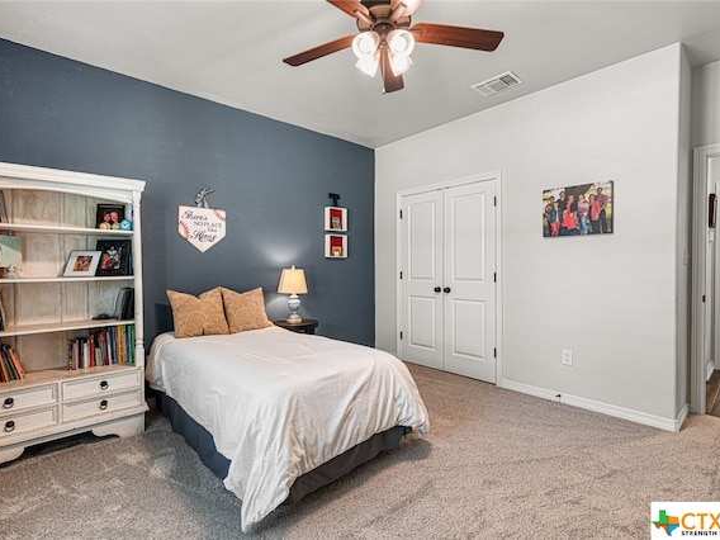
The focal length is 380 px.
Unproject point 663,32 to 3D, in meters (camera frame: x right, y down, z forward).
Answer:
(1.95, -1.53, 2.48)

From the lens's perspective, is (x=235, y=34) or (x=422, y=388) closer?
(x=235, y=34)

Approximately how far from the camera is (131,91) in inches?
119

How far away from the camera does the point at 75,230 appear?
2.50 m

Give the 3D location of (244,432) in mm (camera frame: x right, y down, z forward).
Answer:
(-525, 737, 1727)

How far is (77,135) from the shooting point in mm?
2797

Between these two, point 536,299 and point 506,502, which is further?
point 536,299

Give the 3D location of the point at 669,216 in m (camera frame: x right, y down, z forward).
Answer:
(2.13, -0.37, 2.65)

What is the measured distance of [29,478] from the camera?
2112 millimetres

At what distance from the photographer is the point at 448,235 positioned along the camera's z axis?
4.12 m

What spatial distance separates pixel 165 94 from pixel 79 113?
0.67 m

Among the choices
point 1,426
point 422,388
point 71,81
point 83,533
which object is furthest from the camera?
point 422,388

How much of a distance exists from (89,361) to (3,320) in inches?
22.1

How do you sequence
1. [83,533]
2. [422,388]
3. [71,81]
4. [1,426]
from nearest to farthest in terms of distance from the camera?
1. [83,533]
2. [1,426]
3. [71,81]
4. [422,388]

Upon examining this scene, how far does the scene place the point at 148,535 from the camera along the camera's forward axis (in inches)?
65.4

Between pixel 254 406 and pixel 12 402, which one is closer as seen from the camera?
pixel 254 406

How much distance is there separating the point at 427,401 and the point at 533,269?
58.3 inches

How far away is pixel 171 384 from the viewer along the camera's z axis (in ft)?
8.49

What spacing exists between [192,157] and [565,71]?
3.15m

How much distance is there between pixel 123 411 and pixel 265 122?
9.23ft

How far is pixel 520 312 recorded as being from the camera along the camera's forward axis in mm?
3490

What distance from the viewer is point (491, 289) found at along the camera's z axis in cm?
373

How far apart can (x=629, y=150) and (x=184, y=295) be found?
3.55 meters
